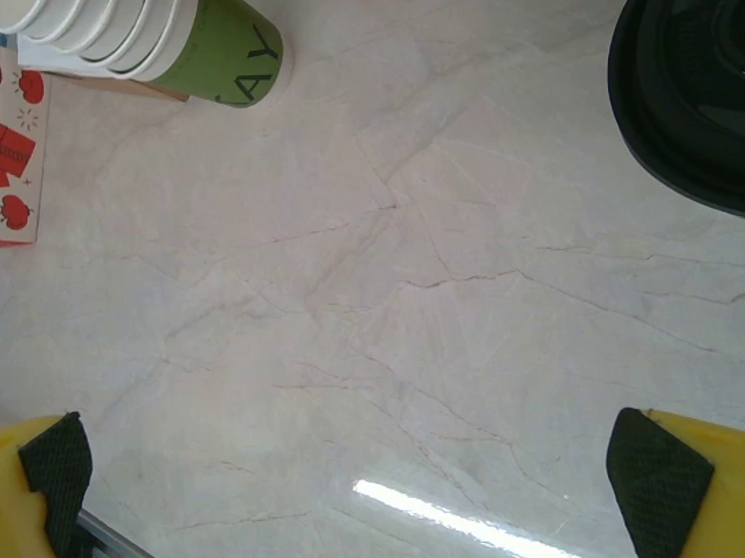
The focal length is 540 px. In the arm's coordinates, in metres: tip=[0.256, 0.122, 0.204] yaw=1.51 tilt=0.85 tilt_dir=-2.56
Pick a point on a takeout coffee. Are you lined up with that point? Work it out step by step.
Takeout coffee: at (708, 60)
Spot straight below the gripper: (584, 374)
Error right in the image ≈ 0.061 m
Error up in the image ≈ 0.084 m
Image right, in the arm's axes = (cos(yaw), sin(yaw)) = (cos(1.51), sin(1.51)) = (0.061, 0.998)
Image up, in the arm's axes = (-sin(yaw), cos(yaw)) = (-0.998, 0.061)
Move = error right × image right + error up × image up = 0.061 × (0.061, 0.998) + 0.084 × (-0.998, 0.061) = (-0.080, 0.066) m
New position = tip + move = (0.256, 0.122) + (-0.080, 0.066) = (0.176, 0.188) m
Length of the move = √((-0.080)² + 0.066²) = 0.104 m
Lined up (within 0.02 m)? 0.104 ≥ 0.02, so no
